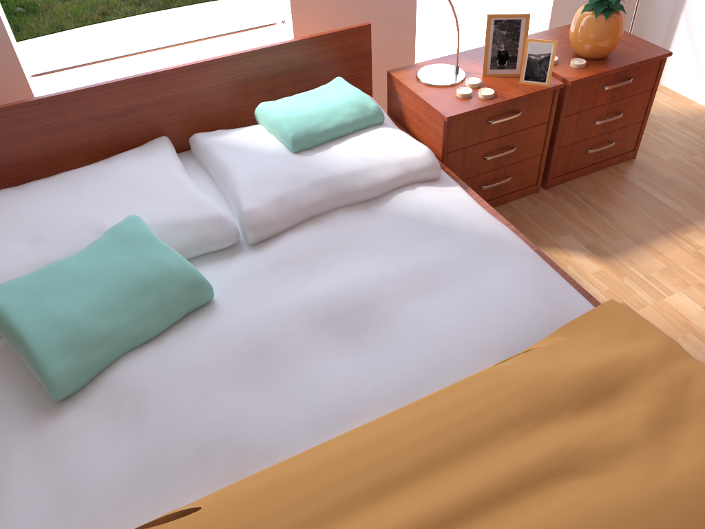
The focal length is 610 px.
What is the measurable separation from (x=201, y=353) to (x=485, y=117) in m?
1.15

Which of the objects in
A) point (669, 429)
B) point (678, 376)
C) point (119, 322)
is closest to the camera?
point (669, 429)

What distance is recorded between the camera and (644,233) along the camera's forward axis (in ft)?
6.70

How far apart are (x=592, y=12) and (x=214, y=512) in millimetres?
1849

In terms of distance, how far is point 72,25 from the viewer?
3.74 metres

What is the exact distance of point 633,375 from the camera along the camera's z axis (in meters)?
1.19

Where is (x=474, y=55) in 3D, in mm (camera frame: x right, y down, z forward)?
(426, -729, 2130)

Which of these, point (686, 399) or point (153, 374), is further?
point (153, 374)

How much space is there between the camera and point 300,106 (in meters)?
1.82

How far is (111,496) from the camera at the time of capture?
109 centimetres

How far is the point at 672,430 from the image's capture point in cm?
111

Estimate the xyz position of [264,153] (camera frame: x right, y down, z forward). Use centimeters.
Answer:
(-26, -32, 176)

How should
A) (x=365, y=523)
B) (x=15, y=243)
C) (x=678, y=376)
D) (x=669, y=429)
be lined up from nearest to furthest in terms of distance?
(x=365, y=523) < (x=669, y=429) < (x=678, y=376) < (x=15, y=243)

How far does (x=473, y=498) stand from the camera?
1.02m

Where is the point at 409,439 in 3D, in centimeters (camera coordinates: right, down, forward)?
(10, 32, 111)

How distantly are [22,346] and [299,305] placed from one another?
1.88 feet

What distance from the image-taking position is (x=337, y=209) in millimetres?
1683

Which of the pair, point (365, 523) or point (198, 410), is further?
point (198, 410)

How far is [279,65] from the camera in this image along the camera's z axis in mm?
1981

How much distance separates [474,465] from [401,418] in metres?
0.16

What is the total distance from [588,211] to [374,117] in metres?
0.87

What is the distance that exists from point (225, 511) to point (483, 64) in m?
1.57

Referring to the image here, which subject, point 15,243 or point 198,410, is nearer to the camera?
point 198,410
